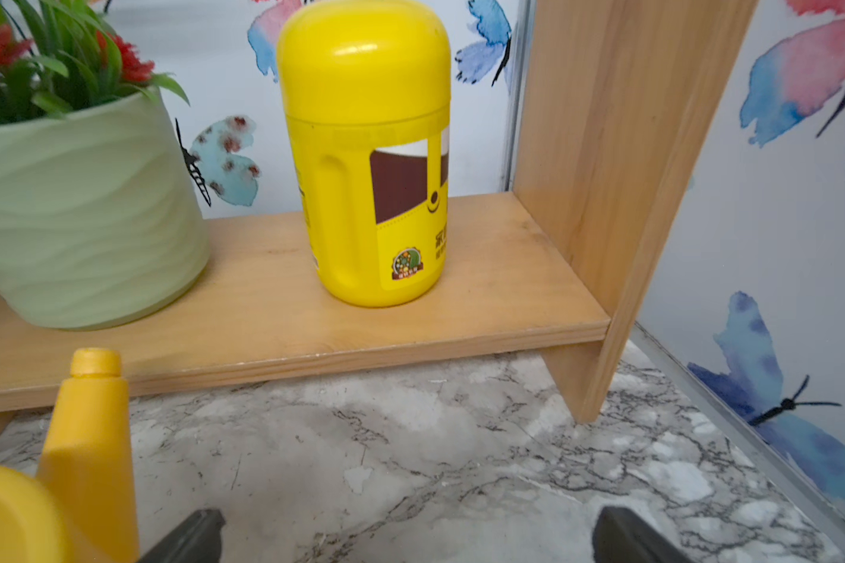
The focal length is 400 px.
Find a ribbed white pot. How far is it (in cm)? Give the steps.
Position in the image: (66, 200)
Edge pixels: (34, 120), (60, 328)
Size in pixels = √((60 - 34)² + (328 - 120)²) = 210 px
True size ≈ 9.0 cm
Depth = focal length × true size / size in pixels = 400 × 9.0 / 210 = 17.1 cm
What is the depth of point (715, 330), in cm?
30.7
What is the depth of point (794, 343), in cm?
25.6
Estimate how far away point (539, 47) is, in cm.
24.6
